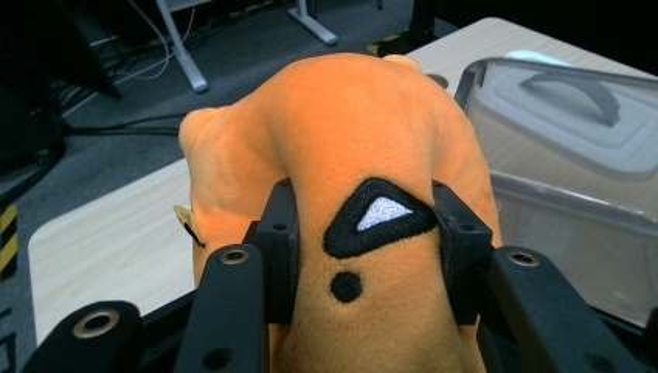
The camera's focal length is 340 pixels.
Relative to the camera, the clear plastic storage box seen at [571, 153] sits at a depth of 39.7 cm.
